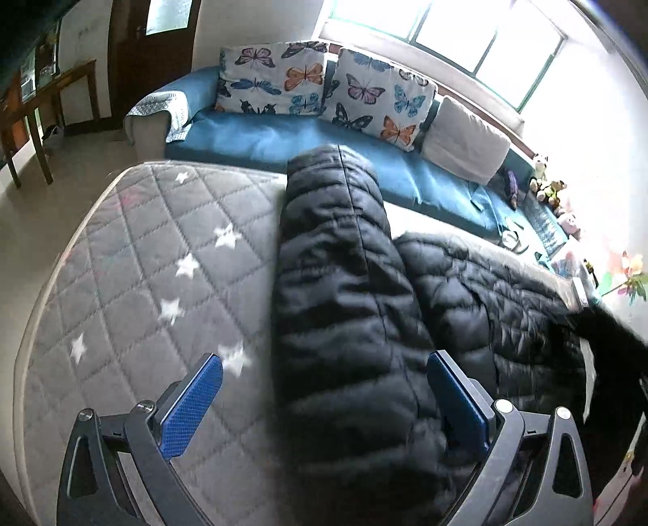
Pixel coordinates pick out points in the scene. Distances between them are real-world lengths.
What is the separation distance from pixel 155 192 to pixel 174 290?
0.17 meters

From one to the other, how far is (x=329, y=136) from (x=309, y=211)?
4.437 feet

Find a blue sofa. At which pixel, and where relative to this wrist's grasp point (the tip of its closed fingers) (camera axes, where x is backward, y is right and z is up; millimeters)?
[307, 141], offset (-1101, -90, 815)

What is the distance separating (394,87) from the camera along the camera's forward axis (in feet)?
4.22

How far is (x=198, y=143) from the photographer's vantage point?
101.5 centimetres

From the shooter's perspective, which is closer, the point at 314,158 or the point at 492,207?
the point at 314,158

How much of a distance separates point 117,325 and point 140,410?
0.20 metres

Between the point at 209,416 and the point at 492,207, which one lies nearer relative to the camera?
the point at 209,416

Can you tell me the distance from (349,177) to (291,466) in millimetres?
323

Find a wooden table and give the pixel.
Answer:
(47, 90)

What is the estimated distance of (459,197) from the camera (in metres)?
1.36

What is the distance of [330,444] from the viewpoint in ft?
0.50

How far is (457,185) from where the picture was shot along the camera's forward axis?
1450 mm

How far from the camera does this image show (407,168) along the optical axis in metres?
1.37

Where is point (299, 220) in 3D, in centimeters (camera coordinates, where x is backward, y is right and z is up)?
(-26.8, -2.6, 6.7)

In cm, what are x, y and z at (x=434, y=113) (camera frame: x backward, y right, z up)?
(-146.8, 87.2, 131.2)

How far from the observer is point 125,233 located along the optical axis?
238 millimetres

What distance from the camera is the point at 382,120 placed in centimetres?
146.5

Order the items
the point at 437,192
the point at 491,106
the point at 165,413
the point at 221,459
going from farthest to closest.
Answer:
the point at 491,106 → the point at 437,192 → the point at 221,459 → the point at 165,413
